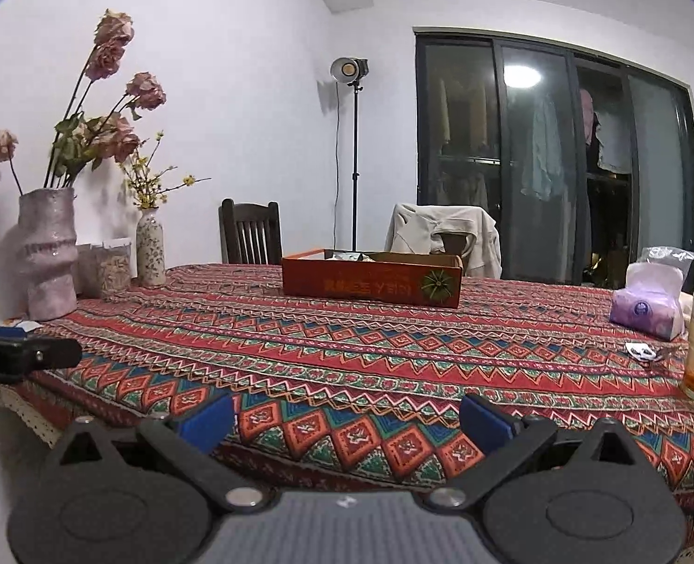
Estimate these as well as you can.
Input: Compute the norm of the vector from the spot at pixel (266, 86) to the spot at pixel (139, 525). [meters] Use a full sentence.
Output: The distance from the spot at pixel (266, 86) to the spot at pixel (139, 525) is 1.688 meters.
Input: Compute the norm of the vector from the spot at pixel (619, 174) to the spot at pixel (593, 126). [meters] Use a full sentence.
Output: The distance from the spot at pixel (619, 174) to the spot at pixel (593, 126) is 0.488 meters.
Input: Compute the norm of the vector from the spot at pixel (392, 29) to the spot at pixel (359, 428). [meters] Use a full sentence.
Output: The distance from the spot at pixel (392, 29) to the spot at pixel (359, 428) is 2.605 meters.
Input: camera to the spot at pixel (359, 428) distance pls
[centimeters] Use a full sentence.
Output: Seen from the camera, the spot at pixel (359, 428) lies at a depth of 22.2 centimeters.
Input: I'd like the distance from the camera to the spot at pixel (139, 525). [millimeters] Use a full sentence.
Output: Looking through the camera, the spot at pixel (139, 525) is about 38 millimeters away.
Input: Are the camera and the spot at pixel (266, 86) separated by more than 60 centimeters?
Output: Yep
